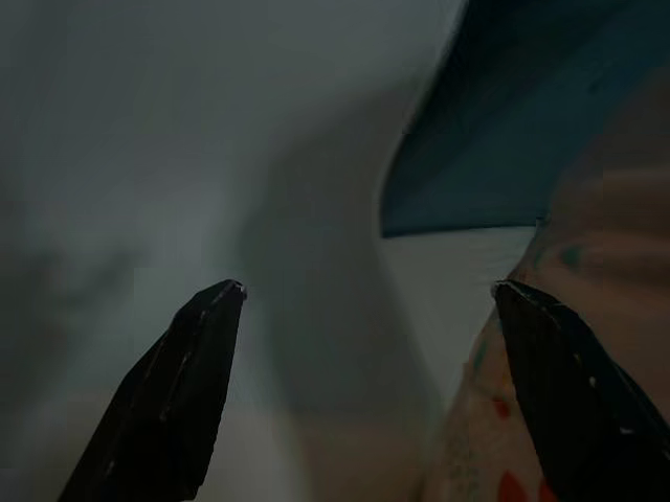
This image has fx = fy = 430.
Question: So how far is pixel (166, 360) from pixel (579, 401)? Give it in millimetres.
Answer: 74 mm

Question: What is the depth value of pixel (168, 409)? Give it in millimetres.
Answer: 68 mm

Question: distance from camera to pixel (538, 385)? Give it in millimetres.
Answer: 89 mm

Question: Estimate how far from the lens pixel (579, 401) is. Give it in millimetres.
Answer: 75 mm

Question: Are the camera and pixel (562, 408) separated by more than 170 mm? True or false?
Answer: false

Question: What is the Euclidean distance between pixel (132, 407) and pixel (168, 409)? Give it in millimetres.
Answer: 7 mm

